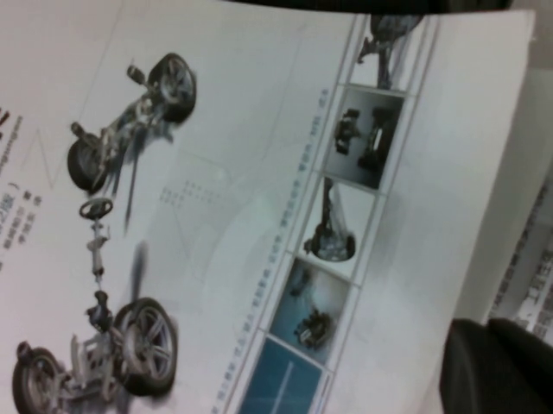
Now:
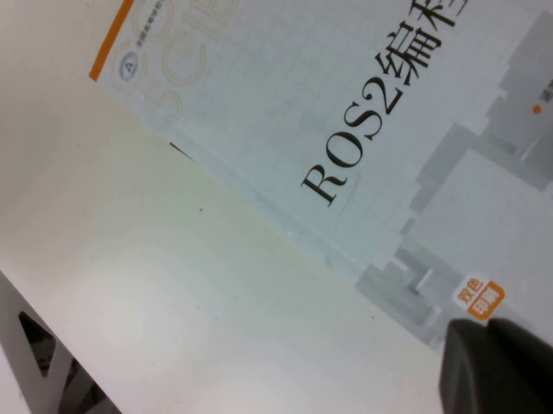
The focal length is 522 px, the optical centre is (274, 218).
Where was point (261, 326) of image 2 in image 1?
out of view
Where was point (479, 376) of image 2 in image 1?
on the gripper
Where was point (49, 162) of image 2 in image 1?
out of view
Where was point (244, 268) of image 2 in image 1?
out of view
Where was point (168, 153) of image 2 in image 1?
out of view
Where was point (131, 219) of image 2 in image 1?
out of view
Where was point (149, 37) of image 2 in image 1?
out of view
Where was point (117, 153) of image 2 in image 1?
out of view
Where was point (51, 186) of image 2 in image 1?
out of view
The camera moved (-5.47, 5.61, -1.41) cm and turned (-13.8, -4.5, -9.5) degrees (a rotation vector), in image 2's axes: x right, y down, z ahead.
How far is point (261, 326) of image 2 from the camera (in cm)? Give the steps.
Match in image 1: out of view, so can't triangulate
Estimated depth ≈ 26.3 cm
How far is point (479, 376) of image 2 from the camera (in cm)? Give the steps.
Match in image 1: it moves with the camera, so can't triangulate
Estimated depth ≈ 9.0 cm
